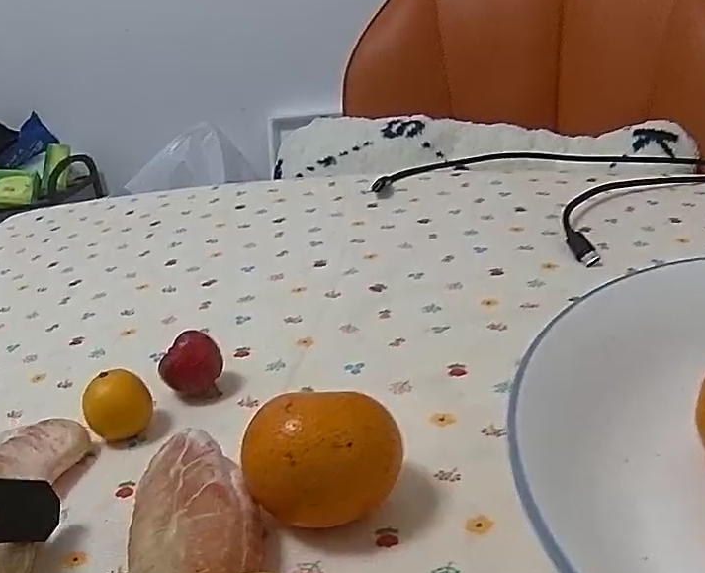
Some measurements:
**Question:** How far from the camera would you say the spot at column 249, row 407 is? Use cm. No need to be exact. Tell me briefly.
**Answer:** 26 centimeters, roughly.

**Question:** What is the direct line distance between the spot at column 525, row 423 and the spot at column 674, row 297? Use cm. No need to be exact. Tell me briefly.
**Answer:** Just about 9 centimeters.

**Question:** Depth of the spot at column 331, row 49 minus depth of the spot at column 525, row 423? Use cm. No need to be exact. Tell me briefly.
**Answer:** The spot at column 331, row 49 is 150 centimeters farther back.

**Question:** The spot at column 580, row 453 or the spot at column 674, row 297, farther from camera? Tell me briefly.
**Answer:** The spot at column 674, row 297 is the farther one.

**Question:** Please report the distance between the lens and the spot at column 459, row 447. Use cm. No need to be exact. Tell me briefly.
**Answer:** Depth: 23 centimeters.

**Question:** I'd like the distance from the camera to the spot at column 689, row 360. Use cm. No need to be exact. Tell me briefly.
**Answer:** 22 centimeters, roughly.

